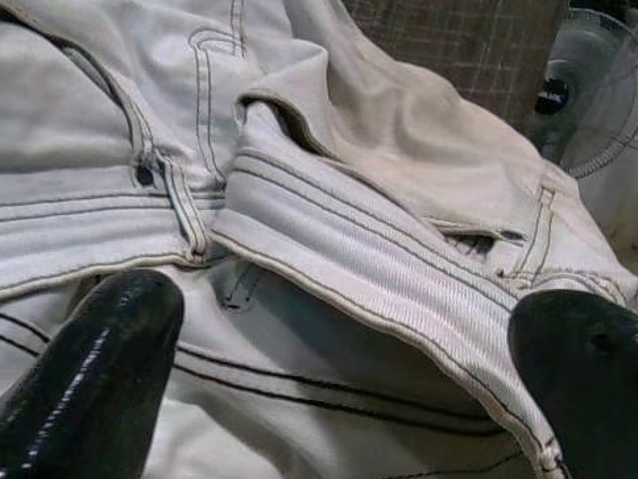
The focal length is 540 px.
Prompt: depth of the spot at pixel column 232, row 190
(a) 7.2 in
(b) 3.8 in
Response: (a)

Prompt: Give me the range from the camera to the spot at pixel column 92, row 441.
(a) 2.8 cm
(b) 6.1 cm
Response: (b)

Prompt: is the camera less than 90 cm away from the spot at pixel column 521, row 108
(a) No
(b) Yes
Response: (b)

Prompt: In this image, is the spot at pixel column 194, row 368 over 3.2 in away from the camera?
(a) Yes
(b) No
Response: (a)

